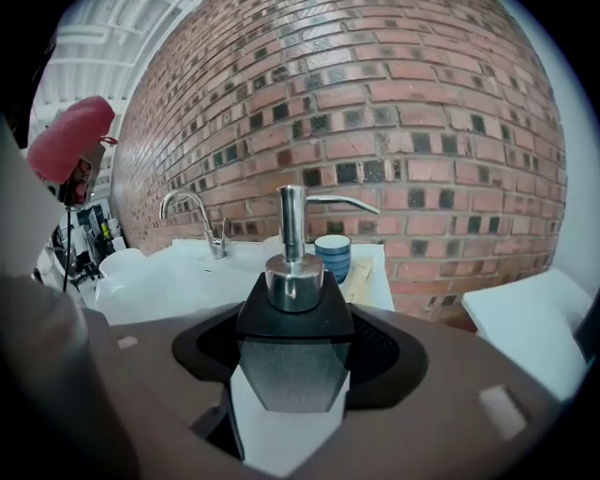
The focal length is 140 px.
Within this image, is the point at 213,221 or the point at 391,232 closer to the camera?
the point at 391,232

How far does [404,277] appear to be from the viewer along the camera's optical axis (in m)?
0.32

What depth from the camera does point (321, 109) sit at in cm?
25.9

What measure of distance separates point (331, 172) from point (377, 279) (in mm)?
254

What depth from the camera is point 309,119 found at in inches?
10.87

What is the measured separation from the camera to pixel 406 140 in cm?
22.3

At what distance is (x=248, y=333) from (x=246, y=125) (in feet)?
1.54

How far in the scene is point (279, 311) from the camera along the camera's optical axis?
0.09 meters

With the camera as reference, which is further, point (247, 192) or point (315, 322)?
point (247, 192)

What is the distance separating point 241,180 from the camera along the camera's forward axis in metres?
0.40

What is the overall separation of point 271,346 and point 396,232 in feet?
1.12

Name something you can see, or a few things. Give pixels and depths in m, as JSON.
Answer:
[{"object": "soap dispenser", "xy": [293, 323], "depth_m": 0.079}]

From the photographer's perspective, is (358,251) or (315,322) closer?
(315,322)

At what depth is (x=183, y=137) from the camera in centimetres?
42.6

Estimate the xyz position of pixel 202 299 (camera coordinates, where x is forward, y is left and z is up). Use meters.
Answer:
(0.308, 0.256, -0.170)

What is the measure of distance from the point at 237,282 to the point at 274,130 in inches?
16.06

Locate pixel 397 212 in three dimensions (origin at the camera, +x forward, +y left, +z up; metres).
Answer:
(0.283, -0.222, 0.051)

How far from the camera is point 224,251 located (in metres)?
0.46
